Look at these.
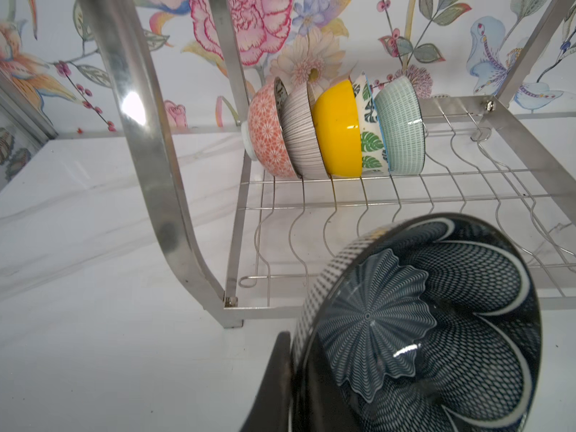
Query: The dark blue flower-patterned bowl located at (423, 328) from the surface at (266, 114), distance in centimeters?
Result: Around 22.0 centimetres
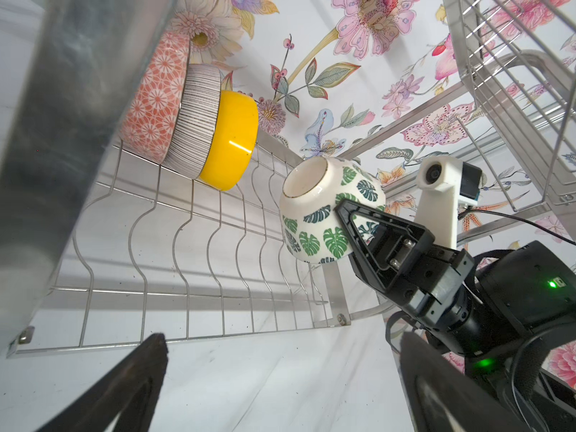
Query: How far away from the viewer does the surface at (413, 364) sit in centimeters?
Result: Around 8.9 centimetres
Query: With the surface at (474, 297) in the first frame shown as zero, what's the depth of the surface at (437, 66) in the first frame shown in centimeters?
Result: Around 30.0 centimetres
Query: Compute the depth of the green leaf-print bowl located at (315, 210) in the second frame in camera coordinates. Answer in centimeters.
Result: Around 21.6 centimetres
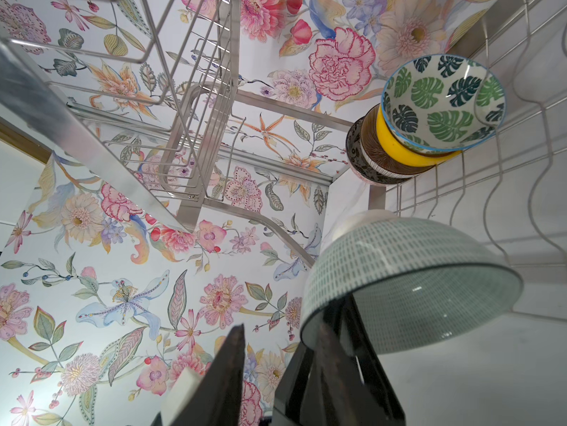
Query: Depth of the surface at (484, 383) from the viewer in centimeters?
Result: Around 24.5 centimetres
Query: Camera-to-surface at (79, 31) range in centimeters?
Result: Around 49.6 centimetres
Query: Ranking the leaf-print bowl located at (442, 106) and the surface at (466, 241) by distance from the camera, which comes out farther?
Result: The leaf-print bowl located at (442, 106)
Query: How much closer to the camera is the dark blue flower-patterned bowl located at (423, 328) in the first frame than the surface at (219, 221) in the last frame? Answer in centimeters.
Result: 69.8 centimetres
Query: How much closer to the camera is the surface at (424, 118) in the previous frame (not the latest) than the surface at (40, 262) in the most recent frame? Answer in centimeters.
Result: 12.4 centimetres
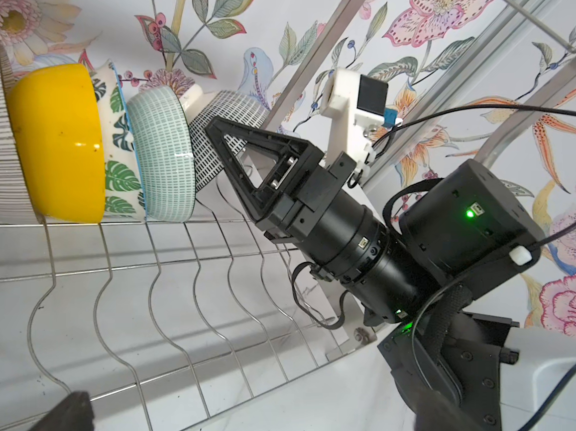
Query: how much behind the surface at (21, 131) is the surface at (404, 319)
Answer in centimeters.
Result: Around 6.8 centimetres
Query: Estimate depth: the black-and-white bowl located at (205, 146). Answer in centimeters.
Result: Around 24.8 centimetres
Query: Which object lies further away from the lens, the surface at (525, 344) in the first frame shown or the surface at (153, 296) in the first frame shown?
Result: The surface at (153, 296) in the first frame shown
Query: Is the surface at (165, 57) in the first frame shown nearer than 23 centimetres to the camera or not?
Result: No
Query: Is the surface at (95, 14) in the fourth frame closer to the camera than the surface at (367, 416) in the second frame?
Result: Yes
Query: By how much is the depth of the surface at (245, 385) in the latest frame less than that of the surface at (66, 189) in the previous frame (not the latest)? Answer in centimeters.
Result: 44.9 centimetres
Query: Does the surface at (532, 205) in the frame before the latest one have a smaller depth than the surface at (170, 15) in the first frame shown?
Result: Yes
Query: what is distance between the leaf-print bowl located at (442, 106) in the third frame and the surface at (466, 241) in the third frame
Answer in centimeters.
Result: Around 26.7 centimetres
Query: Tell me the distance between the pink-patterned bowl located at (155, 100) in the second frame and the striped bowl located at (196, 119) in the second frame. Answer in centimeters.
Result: Around 3.4 centimetres
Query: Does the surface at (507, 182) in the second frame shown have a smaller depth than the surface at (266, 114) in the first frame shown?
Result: No
